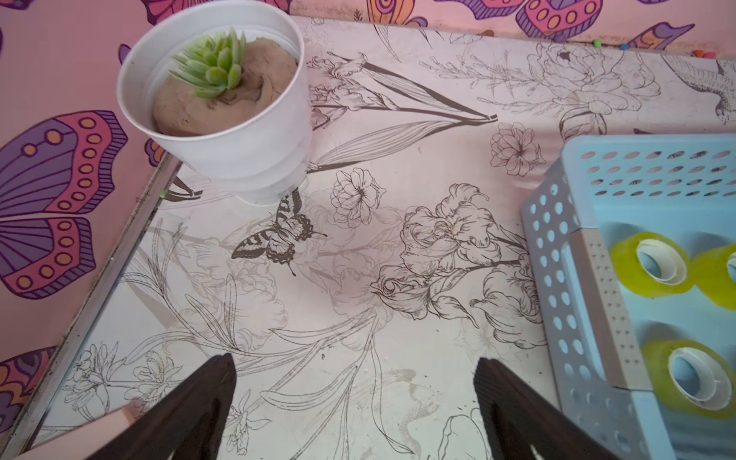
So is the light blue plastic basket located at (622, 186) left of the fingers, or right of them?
Right
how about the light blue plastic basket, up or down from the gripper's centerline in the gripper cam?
Up
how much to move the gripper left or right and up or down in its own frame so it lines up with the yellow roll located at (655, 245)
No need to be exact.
256mm right; 25mm down
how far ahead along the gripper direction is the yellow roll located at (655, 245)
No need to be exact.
Around 126mm
